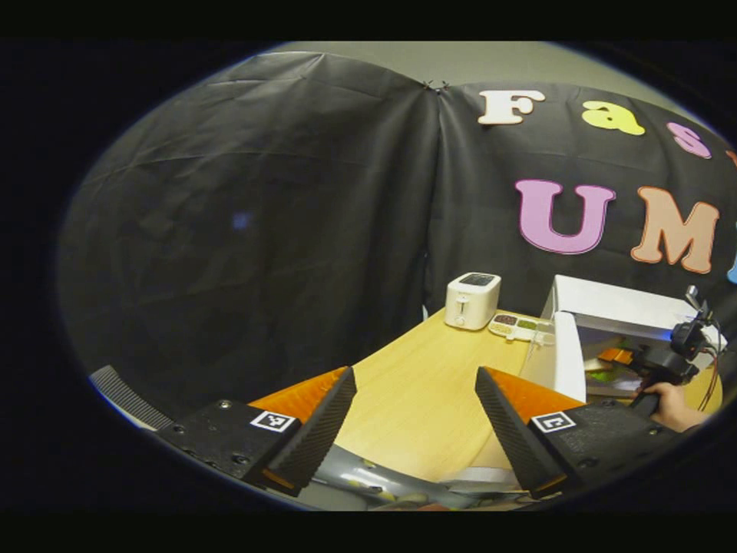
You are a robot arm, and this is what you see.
Q: Can you tell how far the microwave oven seen at x=616, y=307 is from the camera? (Unit: cm) Reply in plain English.
A: Looks like 25.5 cm.
Q: Tell me the distance from the viewpoint to the wooden table seen at x=417, y=384. (Unit: cm) Reply in plain English.
A: The wooden table seen at x=417, y=384 sits about 43.4 cm away.
Q: What's the range from the camera to the white toaster seen at x=472, y=300? (Unit: cm) Reply in plain English.
A: 62.6 cm.
Q: how far away is the small divided tray seen at x=517, y=326 from the white toaster seen at x=472, y=300
(Unit: cm) Reply in plain English.
A: It's about 20.5 cm.
Q: depth of the small divided tray seen at x=517, y=326
(Unit: cm) Reply in plain English.
A: Its depth is about 65.1 cm.
